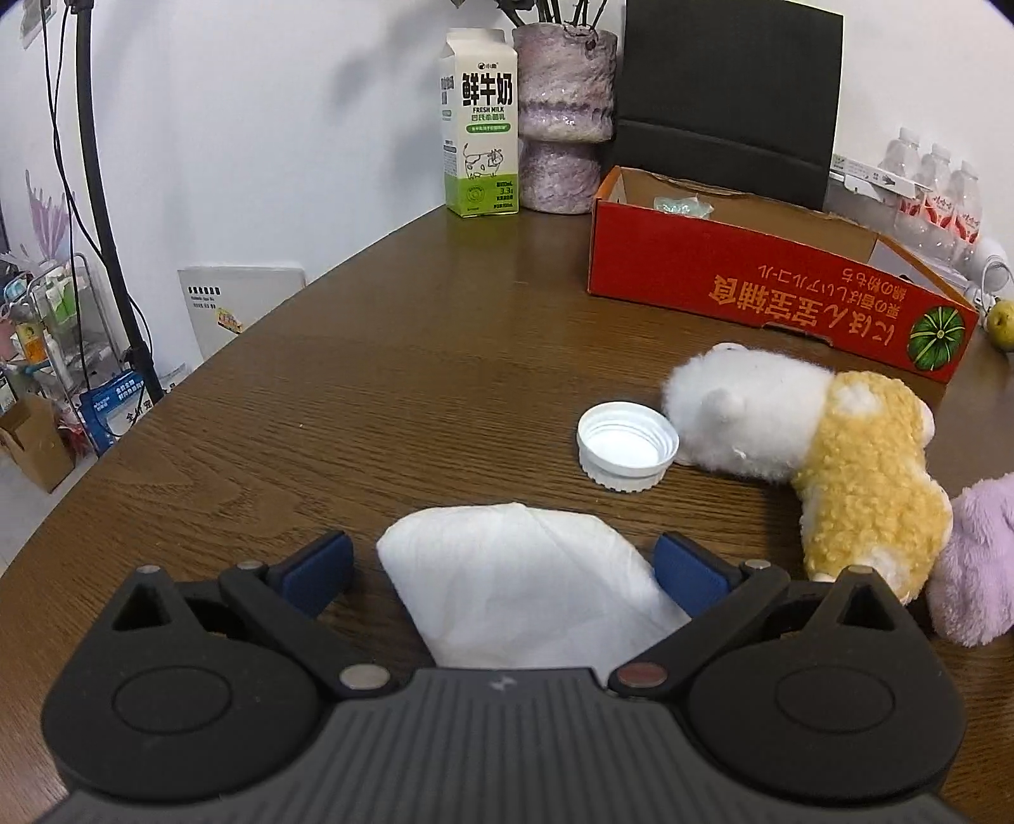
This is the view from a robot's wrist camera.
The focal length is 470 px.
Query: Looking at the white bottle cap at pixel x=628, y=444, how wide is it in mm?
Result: Around 39 mm.
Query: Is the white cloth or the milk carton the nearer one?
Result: The white cloth.
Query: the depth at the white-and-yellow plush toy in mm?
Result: Around 135 mm.
